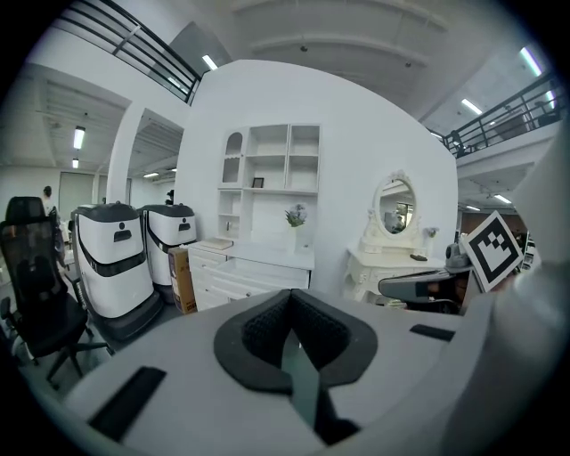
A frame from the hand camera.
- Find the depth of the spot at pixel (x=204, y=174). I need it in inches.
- 61.2 inches
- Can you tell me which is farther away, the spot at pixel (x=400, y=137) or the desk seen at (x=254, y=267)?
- The spot at pixel (x=400, y=137)
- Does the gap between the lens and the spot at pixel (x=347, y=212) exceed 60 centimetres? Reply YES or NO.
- YES
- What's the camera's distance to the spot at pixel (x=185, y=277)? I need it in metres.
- 1.038 metres
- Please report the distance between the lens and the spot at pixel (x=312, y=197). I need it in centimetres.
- 135.5 centimetres
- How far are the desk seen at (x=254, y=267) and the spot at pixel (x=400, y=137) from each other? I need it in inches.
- 80.6 inches
